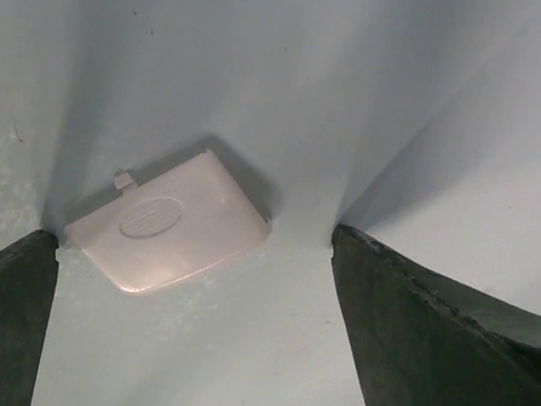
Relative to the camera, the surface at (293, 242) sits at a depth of 15.3 centimetres.
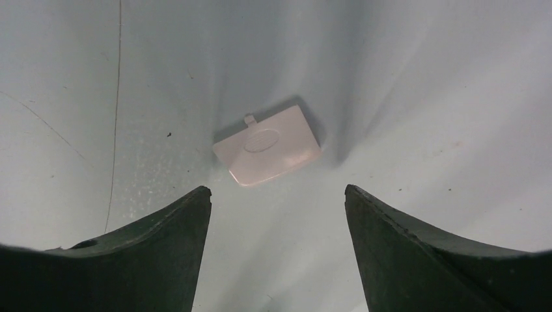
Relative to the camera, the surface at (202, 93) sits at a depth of 12.6 centimetres.
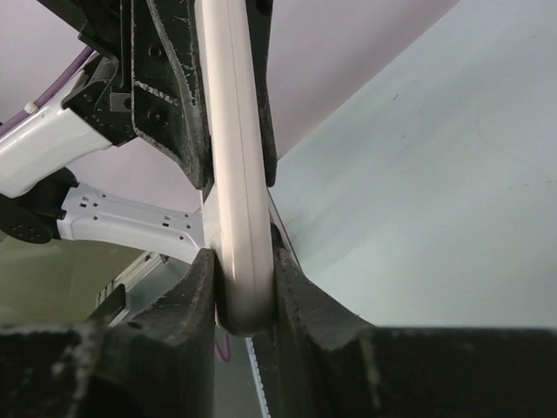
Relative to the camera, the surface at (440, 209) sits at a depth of 48.4 centimetres.
